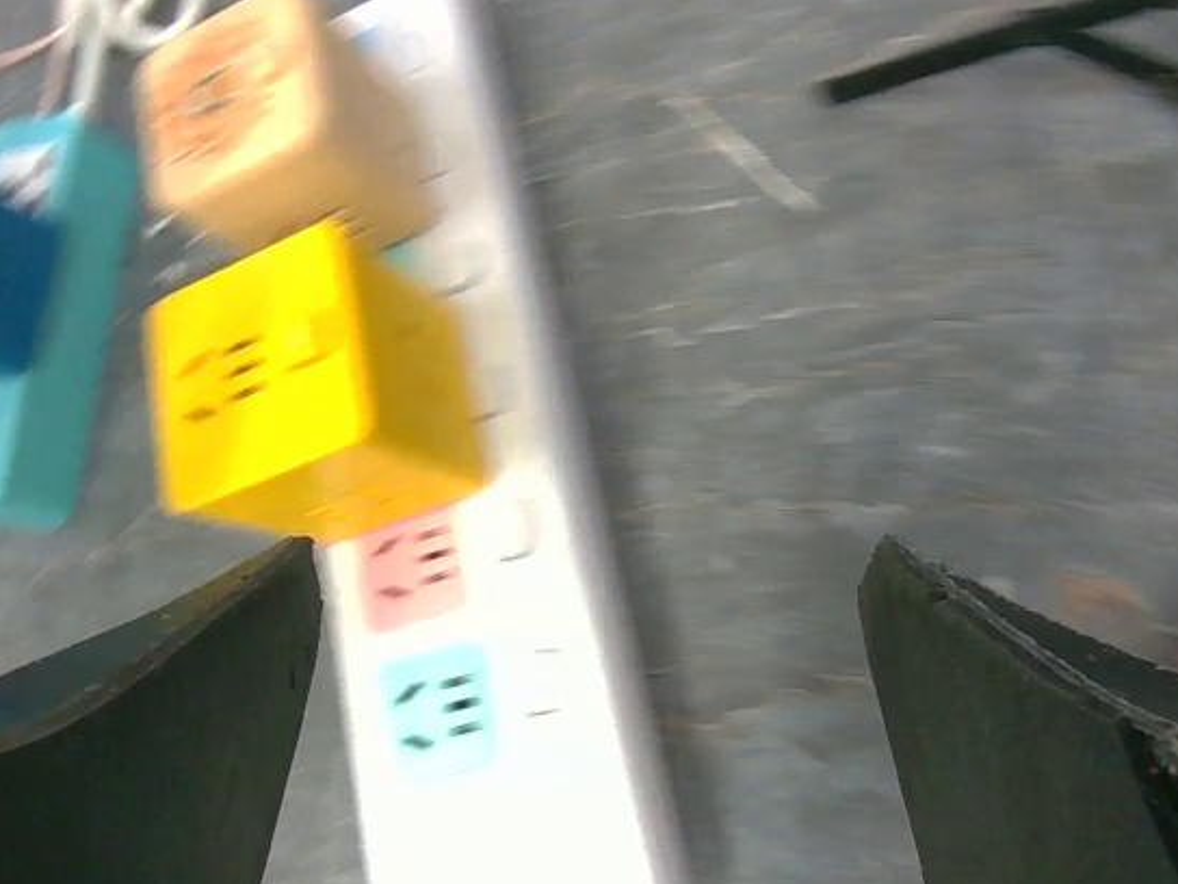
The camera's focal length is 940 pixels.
If the image were displayed upside down on a monitor, which of the yellow cube plug at (315,397) or the socket strip at (512,794) would a viewer see further down the screen?
1) the yellow cube plug
2) the socket strip
=> 1
Sweeping the socket strip at (512,794) away from the yellow cube plug at (315,397) means moving it which way in the image, left or right?
1) right
2) left
=> 1
If this photo were rotated 180 degrees, which would then sit nearer the top edge, the socket strip at (512,794) or the yellow cube plug at (315,397)?
1) the socket strip
2) the yellow cube plug
=> 1
Printed on a clear overhead transparency and flipped over, which side of the socket strip at (512,794) would the yellow cube plug at (315,397) show up on, left or right?
1) right
2) left
=> 1
